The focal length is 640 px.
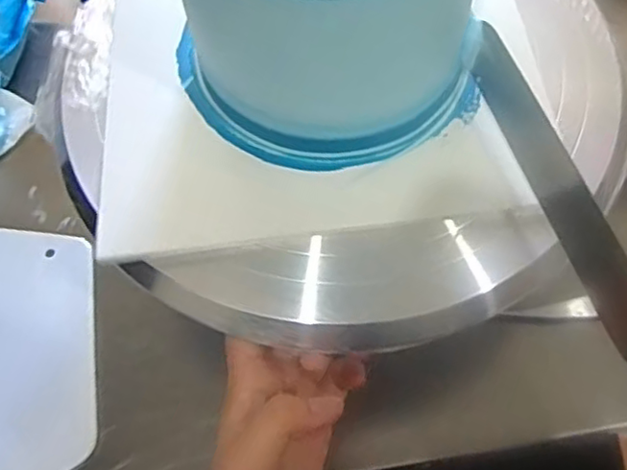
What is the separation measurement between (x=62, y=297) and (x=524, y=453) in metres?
0.37

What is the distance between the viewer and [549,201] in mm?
259

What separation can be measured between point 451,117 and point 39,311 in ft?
0.93

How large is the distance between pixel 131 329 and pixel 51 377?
2.00 inches

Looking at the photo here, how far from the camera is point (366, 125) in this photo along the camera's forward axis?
0.29 m

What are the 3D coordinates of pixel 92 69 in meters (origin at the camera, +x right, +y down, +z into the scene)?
(-0.113, -0.087, 0.331)

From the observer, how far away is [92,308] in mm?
418

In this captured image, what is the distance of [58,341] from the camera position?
0.41 m

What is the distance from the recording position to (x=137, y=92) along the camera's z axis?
0.32m

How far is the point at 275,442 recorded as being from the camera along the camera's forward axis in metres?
0.25

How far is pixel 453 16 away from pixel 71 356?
0.981 ft

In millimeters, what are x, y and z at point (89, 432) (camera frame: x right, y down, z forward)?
(-127, 111, 391)

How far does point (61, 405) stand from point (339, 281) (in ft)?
0.59

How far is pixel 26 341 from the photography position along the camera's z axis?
16.19 inches

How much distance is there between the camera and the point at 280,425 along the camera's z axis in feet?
0.82

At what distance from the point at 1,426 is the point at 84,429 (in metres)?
0.05

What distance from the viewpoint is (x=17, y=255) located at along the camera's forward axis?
435mm

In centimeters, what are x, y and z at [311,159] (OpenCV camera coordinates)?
(0.0, -3.6, 29.6)
